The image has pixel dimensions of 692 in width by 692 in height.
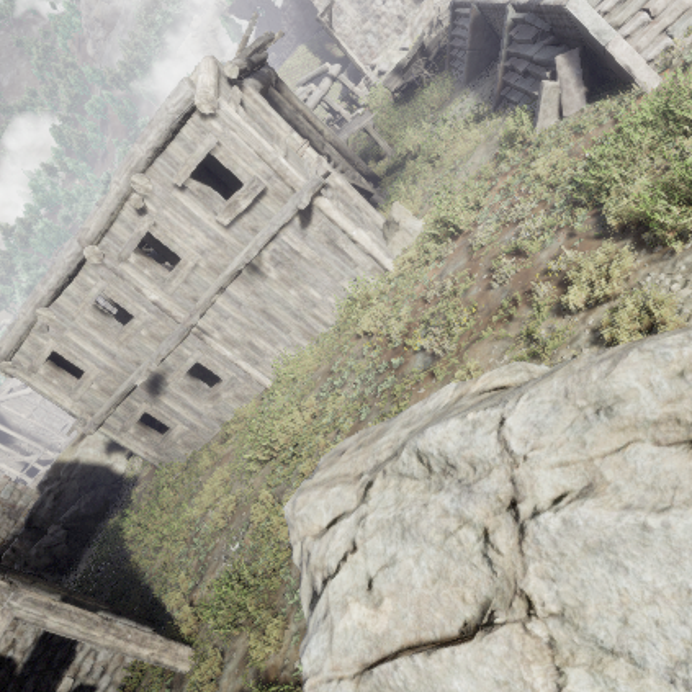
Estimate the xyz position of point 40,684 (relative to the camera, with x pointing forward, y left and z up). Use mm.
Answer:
(9057, 5468, -6087)

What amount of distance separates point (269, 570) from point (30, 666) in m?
4.74

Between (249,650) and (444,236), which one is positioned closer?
(249,650)

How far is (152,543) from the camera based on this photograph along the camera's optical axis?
13330 mm

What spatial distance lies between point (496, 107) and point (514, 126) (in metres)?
3.31

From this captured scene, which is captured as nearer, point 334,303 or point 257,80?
point 334,303

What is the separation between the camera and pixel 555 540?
9.45 feet

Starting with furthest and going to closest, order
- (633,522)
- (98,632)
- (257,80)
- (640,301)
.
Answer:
(257,80) → (98,632) → (640,301) → (633,522)

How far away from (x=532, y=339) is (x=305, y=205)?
6.24 m

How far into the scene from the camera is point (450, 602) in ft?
11.6

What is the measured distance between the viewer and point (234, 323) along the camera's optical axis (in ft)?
44.2

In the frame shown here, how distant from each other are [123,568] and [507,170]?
13.6 metres

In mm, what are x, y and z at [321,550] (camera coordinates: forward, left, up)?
(4758, 225, -1936)

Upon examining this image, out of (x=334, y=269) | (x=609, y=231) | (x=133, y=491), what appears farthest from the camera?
(x=133, y=491)

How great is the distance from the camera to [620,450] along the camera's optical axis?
2829mm

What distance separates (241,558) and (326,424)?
294 cm

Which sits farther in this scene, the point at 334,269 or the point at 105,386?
the point at 105,386

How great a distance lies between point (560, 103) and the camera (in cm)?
1113

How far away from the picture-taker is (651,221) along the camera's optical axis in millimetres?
6672

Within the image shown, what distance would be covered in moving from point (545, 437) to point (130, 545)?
14646mm

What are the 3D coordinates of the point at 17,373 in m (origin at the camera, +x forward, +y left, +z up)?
(14.47, 8.74, -0.83)

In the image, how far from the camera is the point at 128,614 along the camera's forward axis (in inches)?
405

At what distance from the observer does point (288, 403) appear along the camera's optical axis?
39.9ft
